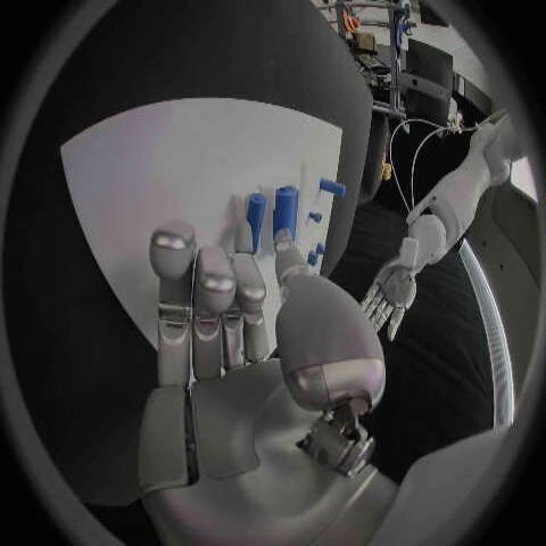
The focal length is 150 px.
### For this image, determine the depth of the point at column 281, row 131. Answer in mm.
Roughly 131 millimeters from the viewpoint.

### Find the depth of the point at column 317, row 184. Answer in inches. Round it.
About 9 inches.

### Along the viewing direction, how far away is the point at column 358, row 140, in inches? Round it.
Around 14 inches.

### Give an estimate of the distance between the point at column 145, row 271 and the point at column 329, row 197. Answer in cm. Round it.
Close to 32 centimeters.

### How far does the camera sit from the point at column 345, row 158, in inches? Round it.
It's 12 inches away.

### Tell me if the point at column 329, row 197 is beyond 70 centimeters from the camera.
no

